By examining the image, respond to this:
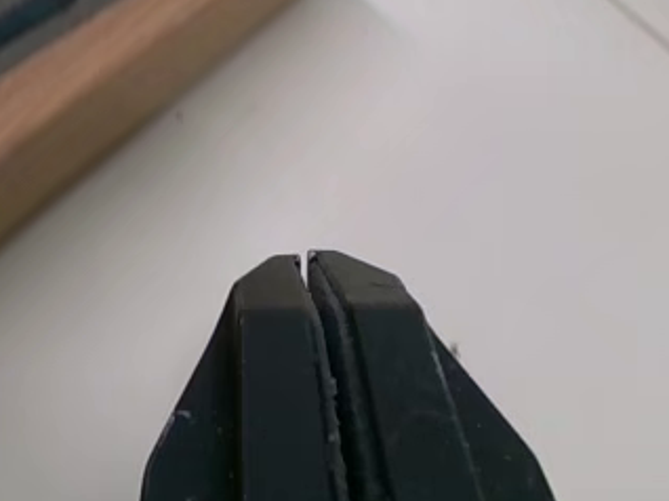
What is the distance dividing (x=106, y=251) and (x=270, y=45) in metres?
0.065

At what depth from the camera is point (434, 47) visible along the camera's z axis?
0.633ft

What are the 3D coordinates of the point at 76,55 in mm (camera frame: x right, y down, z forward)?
(-38, -29, 117)

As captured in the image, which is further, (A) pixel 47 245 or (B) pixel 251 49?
(B) pixel 251 49

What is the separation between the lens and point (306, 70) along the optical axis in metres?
0.172

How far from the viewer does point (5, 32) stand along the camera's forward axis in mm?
112

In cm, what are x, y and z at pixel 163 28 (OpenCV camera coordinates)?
(-2.7, -3.5, 12.7)

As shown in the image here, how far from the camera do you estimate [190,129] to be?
0.150 m

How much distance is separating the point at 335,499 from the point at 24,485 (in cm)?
6.2

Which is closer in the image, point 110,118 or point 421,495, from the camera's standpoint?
point 421,495

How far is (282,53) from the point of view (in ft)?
0.565

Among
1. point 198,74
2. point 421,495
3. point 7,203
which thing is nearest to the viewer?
point 421,495

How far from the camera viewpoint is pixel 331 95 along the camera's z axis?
0.560 feet

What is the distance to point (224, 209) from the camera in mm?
143

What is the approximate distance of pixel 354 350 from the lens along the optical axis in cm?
7.2

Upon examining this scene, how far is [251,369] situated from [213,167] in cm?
8.4

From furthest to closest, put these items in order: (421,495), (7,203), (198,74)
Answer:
(198,74) > (7,203) > (421,495)

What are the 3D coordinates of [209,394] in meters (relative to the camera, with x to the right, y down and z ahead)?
(-0.011, 0.012, 0.070)

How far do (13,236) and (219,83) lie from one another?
0.055 metres

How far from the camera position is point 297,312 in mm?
77

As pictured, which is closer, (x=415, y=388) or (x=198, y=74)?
(x=415, y=388)
